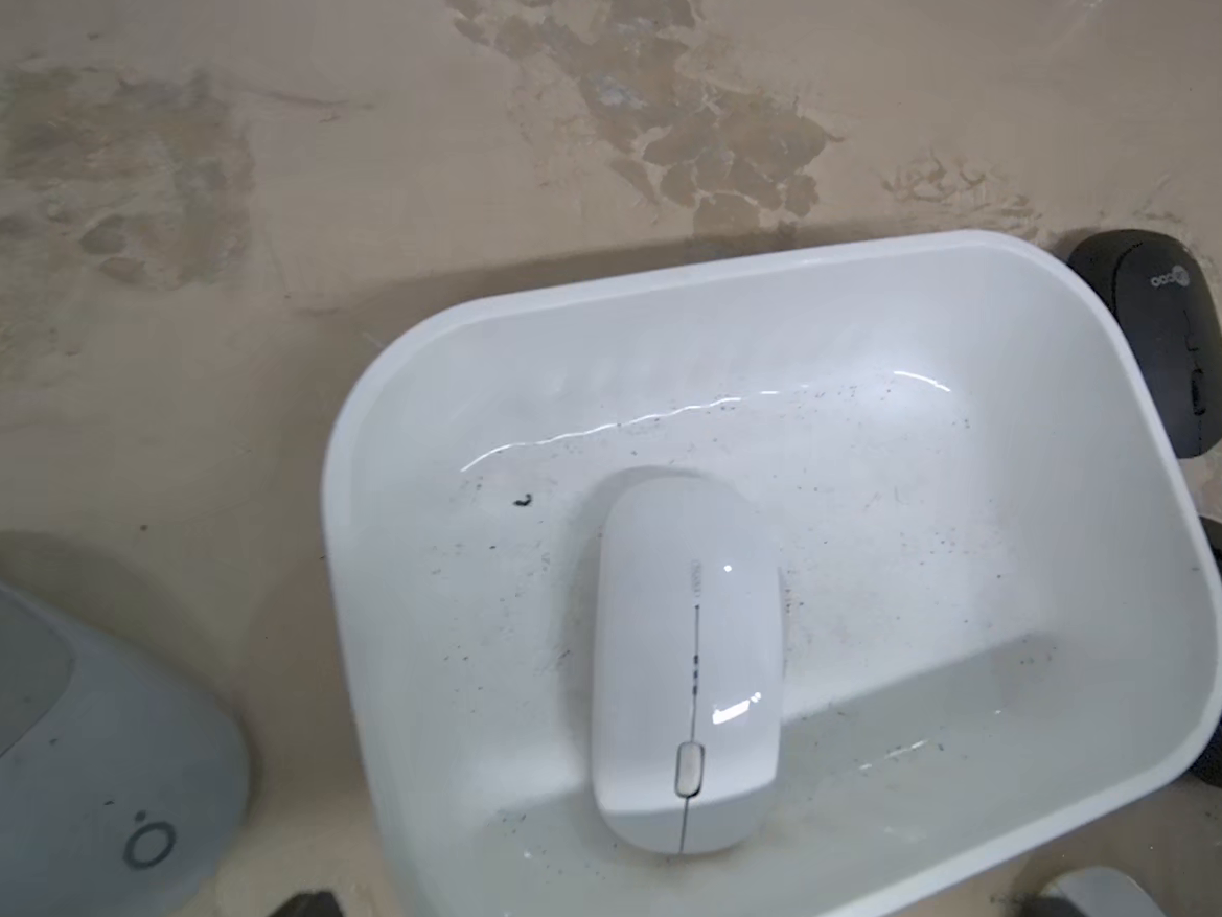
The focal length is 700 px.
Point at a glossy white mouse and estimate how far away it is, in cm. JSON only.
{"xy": [686, 647], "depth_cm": 20.1}
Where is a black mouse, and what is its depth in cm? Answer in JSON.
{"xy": [1131, 265], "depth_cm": 29.4}
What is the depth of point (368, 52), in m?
0.259
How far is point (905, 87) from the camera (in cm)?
31.4
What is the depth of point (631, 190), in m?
0.271
